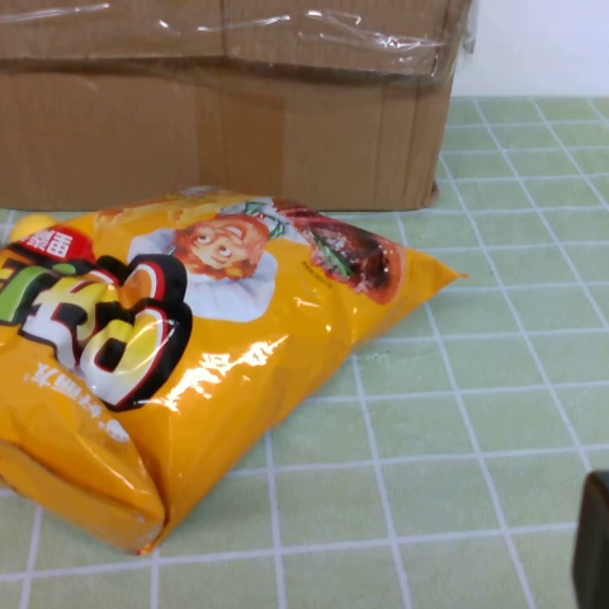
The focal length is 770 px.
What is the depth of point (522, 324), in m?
0.434
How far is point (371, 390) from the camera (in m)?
0.388
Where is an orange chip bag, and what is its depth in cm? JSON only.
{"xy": [112, 360], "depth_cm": 29.8}
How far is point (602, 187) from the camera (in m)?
0.554
